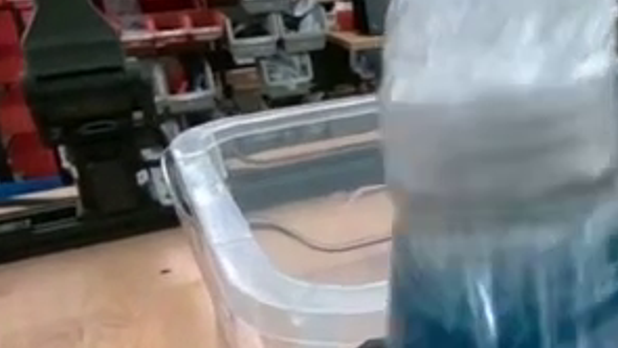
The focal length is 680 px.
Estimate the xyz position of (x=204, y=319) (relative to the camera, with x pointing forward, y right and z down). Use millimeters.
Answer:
(449, -65, 94)

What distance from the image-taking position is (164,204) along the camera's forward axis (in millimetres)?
614

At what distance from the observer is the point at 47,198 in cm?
70.6

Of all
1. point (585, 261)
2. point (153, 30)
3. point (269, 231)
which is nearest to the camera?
point (585, 261)

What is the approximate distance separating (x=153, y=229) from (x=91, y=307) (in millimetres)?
133

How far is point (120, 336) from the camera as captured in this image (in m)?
0.445

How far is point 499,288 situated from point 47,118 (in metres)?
0.550

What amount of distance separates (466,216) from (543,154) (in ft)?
0.036

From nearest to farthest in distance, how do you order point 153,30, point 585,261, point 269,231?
point 585,261 → point 269,231 → point 153,30

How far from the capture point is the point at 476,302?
0.074 meters

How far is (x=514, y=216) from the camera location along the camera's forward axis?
0.073m

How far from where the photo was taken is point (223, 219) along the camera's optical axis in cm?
18.7

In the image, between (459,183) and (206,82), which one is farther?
(206,82)

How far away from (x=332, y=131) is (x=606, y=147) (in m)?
0.234

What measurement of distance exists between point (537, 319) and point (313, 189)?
0.784 ft

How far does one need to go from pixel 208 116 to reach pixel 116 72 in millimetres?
1602

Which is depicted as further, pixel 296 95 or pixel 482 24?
pixel 296 95

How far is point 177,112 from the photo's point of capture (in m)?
2.134

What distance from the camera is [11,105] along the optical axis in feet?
7.920

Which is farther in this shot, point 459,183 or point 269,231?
point 269,231

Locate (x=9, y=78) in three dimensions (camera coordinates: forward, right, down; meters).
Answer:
(2.391, -0.917, -0.288)

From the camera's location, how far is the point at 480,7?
0.242 ft

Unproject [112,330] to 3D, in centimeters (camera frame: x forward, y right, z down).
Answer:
(45.2, -12.2, 10.0)
